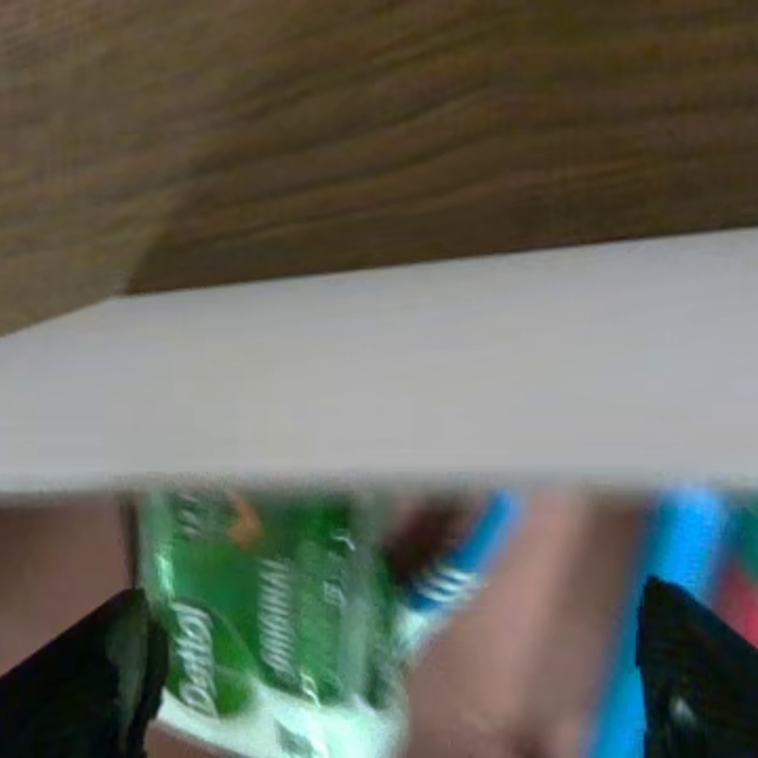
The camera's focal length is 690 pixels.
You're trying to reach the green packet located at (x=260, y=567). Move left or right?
left
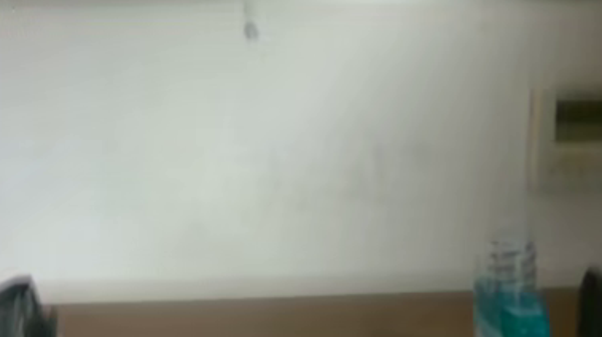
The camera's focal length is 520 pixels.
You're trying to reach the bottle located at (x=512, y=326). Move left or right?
right
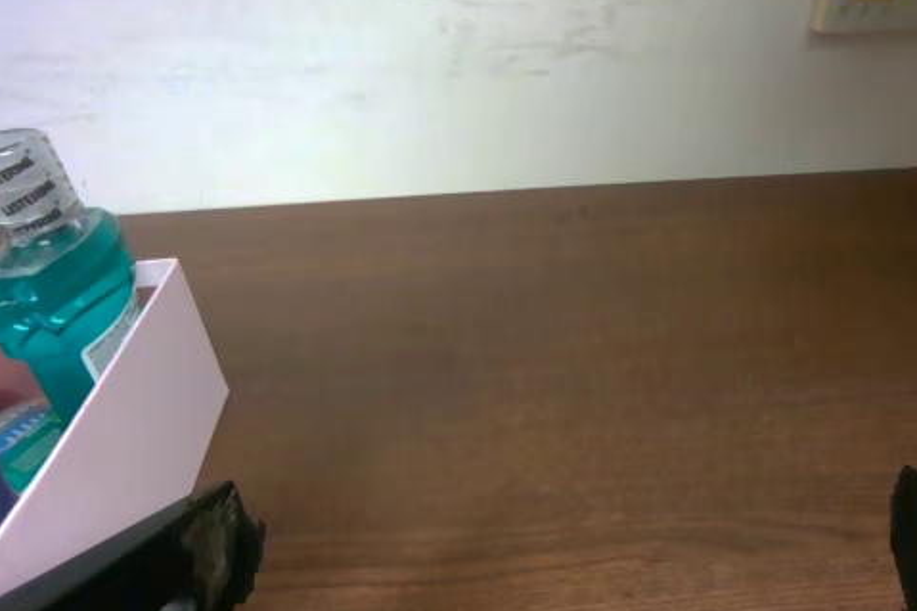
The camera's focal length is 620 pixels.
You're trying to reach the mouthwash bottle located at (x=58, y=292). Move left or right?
left
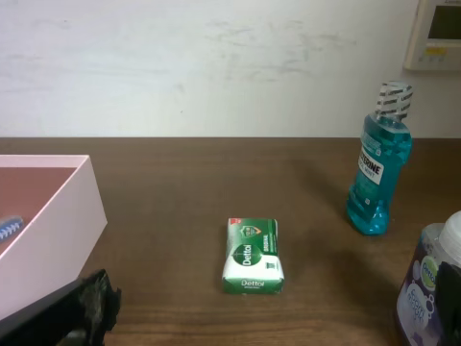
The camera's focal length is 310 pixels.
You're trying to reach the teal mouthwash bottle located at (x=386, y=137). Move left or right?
right
